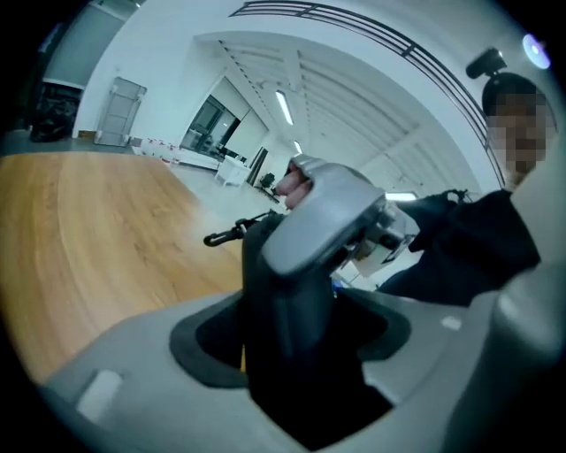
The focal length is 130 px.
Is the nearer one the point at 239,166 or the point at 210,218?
the point at 210,218

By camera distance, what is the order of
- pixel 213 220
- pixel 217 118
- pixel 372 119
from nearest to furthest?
pixel 213 220 → pixel 372 119 → pixel 217 118

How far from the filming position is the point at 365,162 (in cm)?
251.6

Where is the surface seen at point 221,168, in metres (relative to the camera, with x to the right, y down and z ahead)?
(-1.946, -1.611, 3.385)

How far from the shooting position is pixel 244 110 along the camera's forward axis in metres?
3.12

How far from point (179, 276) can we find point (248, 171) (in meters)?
4.17

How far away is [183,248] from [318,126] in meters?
3.29

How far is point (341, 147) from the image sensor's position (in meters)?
2.69

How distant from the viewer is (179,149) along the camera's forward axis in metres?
2.31

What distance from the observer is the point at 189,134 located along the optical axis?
2.49 meters

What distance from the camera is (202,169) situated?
3.37 meters

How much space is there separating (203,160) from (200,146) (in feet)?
1.43

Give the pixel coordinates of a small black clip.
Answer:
[222, 238]

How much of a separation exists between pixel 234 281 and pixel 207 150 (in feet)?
14.48

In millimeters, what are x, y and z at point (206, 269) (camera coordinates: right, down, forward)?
(-223, 119, 314)

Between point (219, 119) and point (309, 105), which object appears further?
point (219, 119)

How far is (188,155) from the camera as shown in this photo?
2630 mm

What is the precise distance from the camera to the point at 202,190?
8.487 ft
